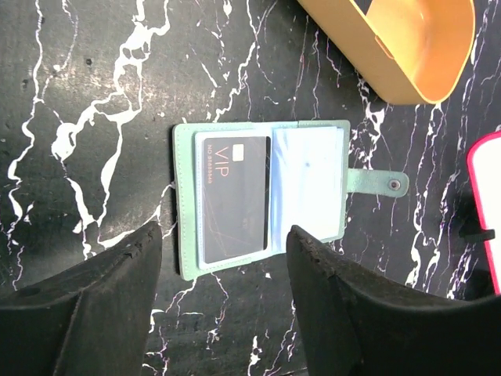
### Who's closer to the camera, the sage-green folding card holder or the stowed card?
The stowed card

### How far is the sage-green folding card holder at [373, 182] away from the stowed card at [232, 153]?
~143 mm

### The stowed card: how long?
~89 mm

